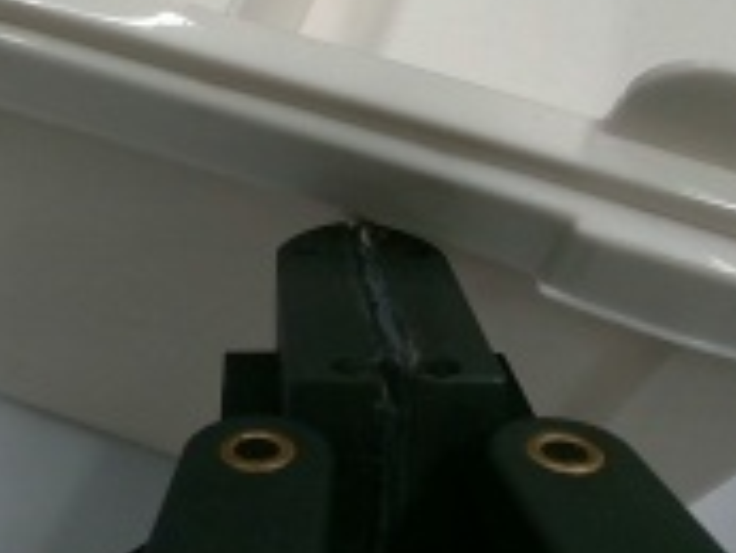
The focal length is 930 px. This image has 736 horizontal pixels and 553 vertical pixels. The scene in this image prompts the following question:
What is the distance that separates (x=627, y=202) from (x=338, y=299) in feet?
0.10

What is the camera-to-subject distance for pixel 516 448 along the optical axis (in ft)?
0.25

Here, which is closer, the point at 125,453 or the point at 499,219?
the point at 499,219

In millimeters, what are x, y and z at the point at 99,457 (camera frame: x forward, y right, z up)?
(199, -59, -40)

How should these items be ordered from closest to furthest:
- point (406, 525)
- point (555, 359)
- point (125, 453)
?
point (406, 525) < point (555, 359) < point (125, 453)

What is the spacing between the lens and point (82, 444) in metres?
0.20

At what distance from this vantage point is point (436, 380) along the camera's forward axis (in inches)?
3.08

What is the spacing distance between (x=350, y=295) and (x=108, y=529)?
0.12 meters

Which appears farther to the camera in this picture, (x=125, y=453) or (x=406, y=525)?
(x=125, y=453)

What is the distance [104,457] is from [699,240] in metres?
0.14

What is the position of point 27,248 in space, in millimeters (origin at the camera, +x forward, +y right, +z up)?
(160, -61, 5)

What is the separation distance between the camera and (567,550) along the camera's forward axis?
64mm

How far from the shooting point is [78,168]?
0.13 m

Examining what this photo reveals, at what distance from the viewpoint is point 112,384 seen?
0.19 metres

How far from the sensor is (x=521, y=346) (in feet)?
0.44

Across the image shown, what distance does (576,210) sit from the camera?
95 millimetres

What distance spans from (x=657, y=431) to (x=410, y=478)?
8.1 cm

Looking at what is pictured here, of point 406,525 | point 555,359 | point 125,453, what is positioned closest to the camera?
point 406,525

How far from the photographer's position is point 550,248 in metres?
0.10

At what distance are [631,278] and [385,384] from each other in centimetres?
3.2

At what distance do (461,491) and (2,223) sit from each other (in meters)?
0.11

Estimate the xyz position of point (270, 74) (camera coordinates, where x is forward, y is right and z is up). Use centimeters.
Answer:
(9.2, -1.0, 2.0)

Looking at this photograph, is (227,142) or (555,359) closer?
(227,142)
